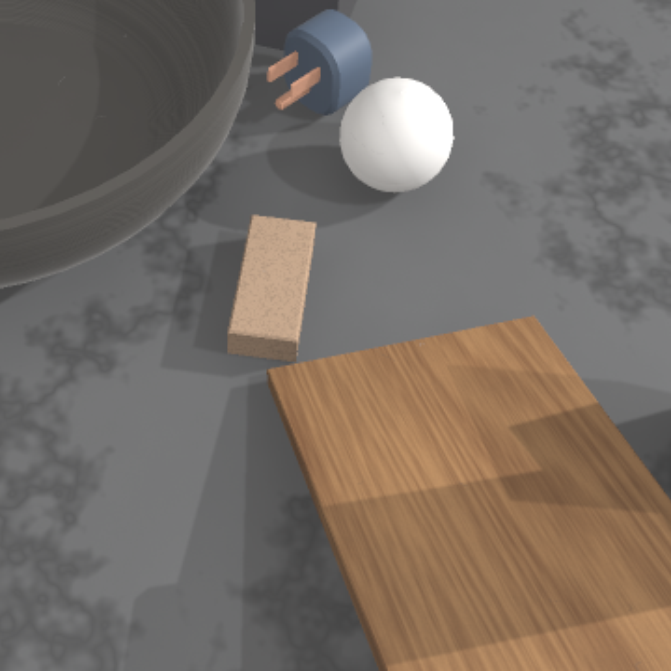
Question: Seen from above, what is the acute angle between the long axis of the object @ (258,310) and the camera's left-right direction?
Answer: 84°

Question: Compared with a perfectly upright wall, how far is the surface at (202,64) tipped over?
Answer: 43°

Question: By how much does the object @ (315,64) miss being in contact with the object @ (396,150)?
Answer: 0.5 inches

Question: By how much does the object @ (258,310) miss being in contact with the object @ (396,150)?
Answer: 1.1 inches

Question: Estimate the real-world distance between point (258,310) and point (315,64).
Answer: 4.5 inches

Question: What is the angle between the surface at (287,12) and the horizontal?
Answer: 90°

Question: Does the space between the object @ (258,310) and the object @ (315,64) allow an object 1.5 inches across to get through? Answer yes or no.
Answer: Yes

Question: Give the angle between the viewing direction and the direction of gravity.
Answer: 36°

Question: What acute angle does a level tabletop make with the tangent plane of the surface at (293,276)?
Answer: 0°

